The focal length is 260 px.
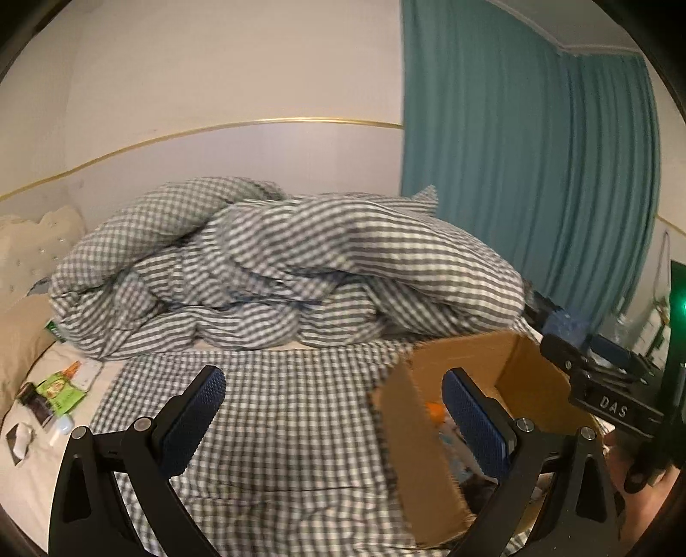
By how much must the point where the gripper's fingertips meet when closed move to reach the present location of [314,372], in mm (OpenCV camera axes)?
(-38, 128, 400)

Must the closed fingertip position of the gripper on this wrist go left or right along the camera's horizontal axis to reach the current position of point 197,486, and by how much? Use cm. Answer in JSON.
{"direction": "left", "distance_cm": 21.2}

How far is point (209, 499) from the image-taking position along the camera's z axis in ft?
0.88

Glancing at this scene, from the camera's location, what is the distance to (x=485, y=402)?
81 mm

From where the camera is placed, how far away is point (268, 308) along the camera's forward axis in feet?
1.90

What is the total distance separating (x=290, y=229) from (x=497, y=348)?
1.436 ft

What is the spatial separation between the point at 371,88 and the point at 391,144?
327mm

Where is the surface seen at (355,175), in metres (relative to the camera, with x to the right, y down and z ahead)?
(0.115, -0.618, 1.279)

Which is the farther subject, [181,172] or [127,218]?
[181,172]

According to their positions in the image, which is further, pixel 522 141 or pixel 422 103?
pixel 522 141

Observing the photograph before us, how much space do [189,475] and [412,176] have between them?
1.58 m

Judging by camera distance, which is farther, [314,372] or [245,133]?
[245,133]

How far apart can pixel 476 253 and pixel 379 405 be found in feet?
1.11

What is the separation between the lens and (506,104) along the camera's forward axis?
3.747ft

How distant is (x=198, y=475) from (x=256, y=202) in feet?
1.78

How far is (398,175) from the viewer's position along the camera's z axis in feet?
4.27

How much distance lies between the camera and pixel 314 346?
602 mm

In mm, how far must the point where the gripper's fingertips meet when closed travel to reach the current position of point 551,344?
164

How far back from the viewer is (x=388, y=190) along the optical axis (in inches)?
52.71

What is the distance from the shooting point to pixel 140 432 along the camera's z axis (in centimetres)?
6.0

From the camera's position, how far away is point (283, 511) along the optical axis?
0.28 m

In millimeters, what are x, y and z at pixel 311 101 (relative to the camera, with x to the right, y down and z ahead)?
(-107, -950, 1053)

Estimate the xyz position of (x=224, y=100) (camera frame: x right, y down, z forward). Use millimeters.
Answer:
(-544, -964, 975)

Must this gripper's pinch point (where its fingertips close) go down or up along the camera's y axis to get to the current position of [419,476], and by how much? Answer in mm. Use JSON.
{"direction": "down", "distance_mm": 181}

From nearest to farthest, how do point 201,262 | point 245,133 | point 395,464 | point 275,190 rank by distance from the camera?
point 395,464
point 201,262
point 275,190
point 245,133

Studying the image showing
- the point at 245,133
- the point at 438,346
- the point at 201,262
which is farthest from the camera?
the point at 245,133

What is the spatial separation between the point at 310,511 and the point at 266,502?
64mm
